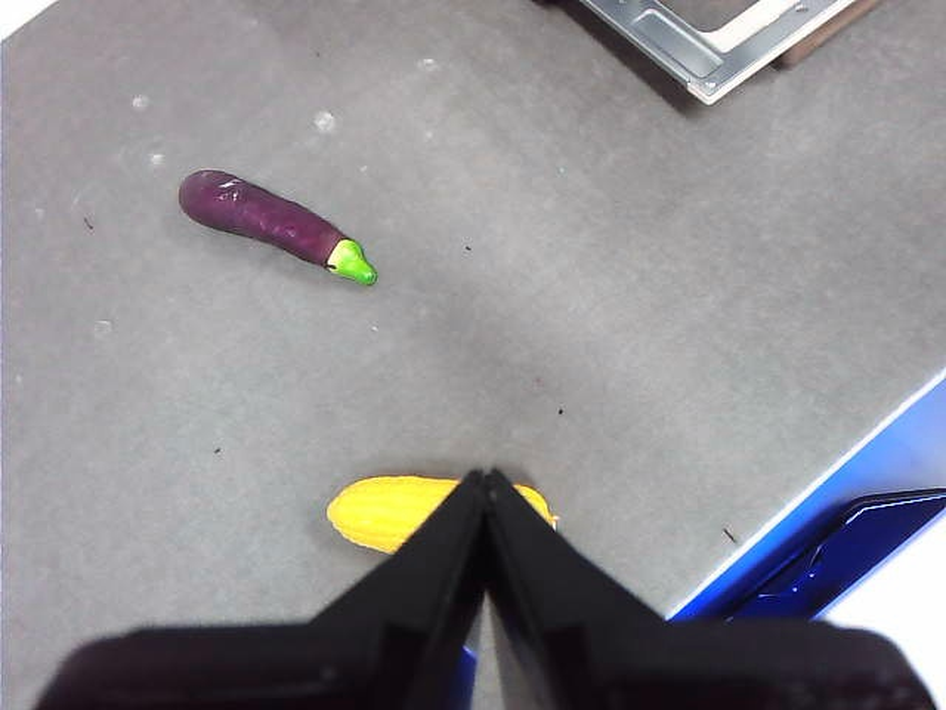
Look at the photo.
Scanning the photo from the right edge inward, does the yellow corn cob show up earlier than the smooth purple eggplant? Answer in JSON. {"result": "yes"}
Would you be wrong to say the smooth purple eggplant is in neither the centre nor the right of the picture? Answer in JSON. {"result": "no"}
Cutting away the image from the top down, is the yellow corn cob gone before the smooth purple eggplant? Answer in JSON. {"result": "no"}
Scanning upward from the bottom edge of the image, which of the yellow corn cob or the smooth purple eggplant do you hit last? Answer in JSON. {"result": "the smooth purple eggplant"}
